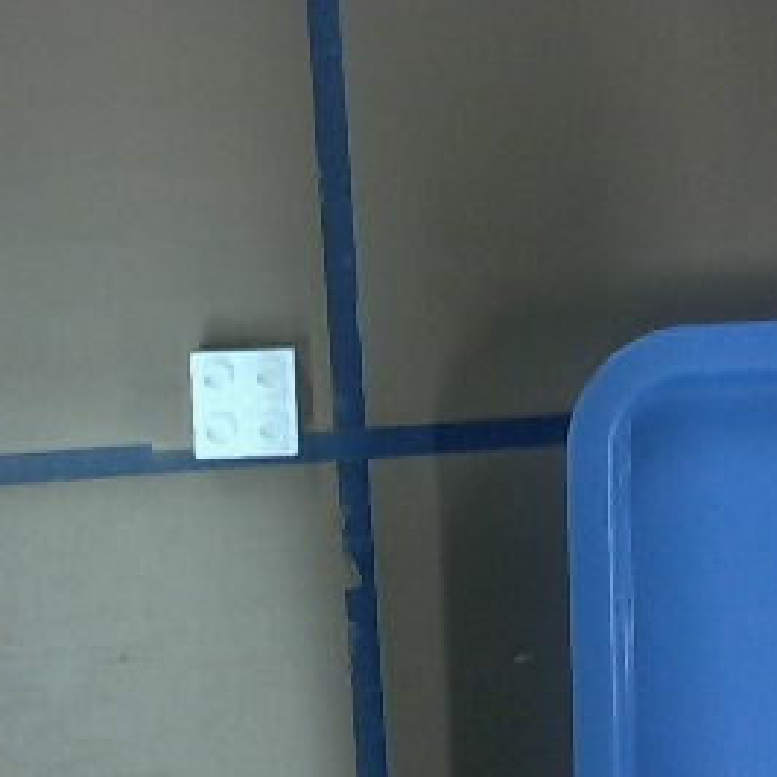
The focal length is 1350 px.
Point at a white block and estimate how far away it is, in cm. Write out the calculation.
Pixel: (240, 384)
Opposite edges: (243, 351), (243, 457)
Span in the image = 457 - 351 = 106 px
Real span ≈ 3.2 cm
Depth = focal length * real span / span in the image = 1350 * 3.2 / 106 = 40.8 cm
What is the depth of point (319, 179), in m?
0.422
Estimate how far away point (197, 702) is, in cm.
44.4
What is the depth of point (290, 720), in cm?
44.5
